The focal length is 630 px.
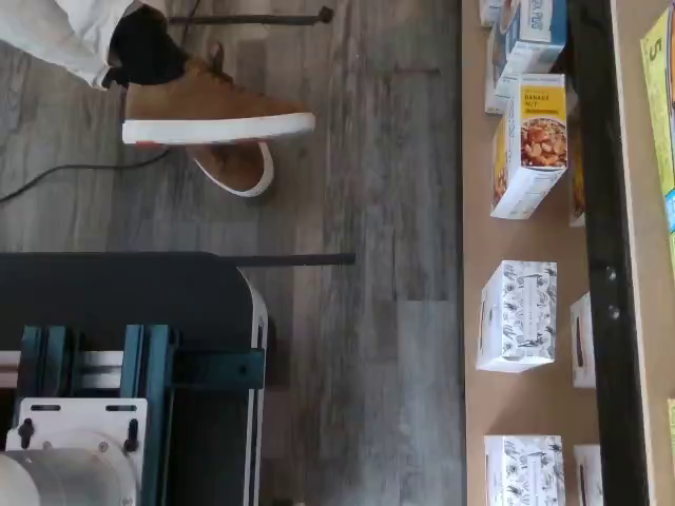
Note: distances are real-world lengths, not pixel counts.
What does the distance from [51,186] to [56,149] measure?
0.070 metres

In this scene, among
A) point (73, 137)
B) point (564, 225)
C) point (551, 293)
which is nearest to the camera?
point (551, 293)

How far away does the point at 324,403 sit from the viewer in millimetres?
1005

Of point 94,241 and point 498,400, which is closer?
point 498,400

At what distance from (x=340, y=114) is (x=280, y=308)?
36.2 cm

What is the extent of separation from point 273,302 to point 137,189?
320mm

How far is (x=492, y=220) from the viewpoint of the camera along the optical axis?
1014mm

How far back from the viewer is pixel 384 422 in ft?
3.247

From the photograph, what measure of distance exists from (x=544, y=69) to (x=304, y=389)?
60.5 centimetres

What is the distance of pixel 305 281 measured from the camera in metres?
1.055

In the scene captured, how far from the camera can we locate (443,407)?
988 mm

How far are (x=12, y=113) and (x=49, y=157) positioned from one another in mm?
122

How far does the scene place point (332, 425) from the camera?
0.995m

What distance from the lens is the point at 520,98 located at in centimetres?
85.9

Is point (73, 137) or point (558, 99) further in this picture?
point (73, 137)

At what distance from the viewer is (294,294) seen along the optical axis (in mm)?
1051

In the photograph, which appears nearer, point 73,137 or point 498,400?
point 498,400

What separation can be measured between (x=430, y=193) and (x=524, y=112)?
25.8 centimetres

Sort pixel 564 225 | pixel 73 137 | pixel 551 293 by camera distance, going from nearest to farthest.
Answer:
pixel 551 293 < pixel 564 225 < pixel 73 137

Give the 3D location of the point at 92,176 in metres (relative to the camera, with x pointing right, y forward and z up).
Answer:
(-0.449, 1.131, 0.156)

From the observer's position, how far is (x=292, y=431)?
0.998 m

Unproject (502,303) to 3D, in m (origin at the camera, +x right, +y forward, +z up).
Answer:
(0.198, 0.807, -0.049)

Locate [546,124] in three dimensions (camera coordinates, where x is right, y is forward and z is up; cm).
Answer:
(26.6, 84.7, 18.5)
